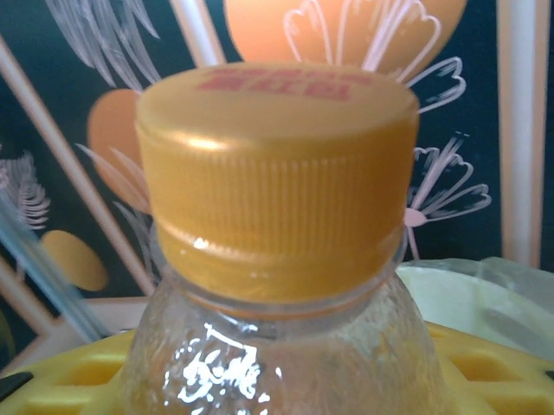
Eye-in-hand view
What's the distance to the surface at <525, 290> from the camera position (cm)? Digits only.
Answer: 26.4
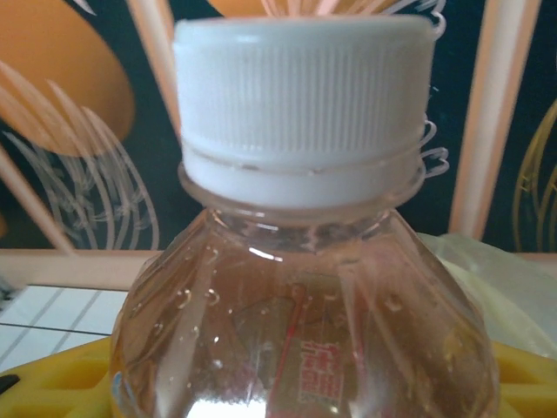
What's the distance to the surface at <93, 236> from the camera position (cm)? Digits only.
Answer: 62.4
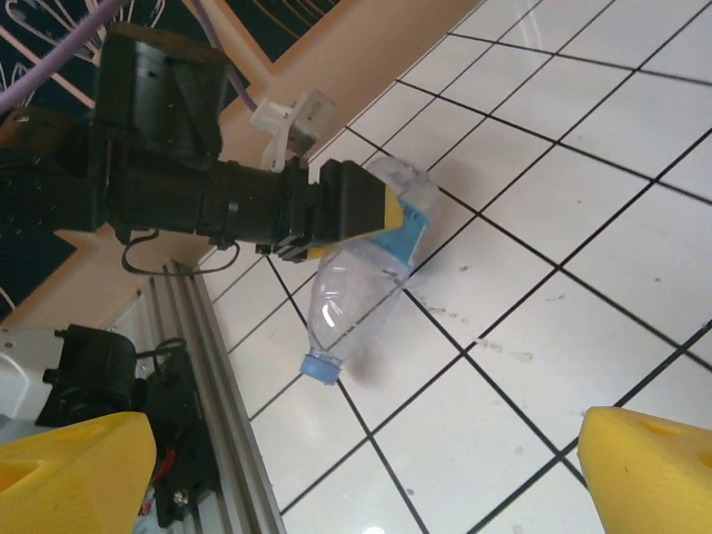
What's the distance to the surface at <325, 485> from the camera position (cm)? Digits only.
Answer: 34.7
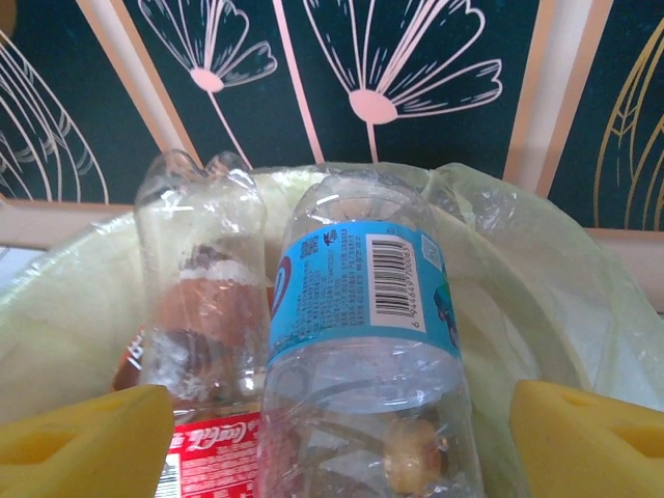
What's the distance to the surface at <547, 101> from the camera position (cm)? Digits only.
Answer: 31.1
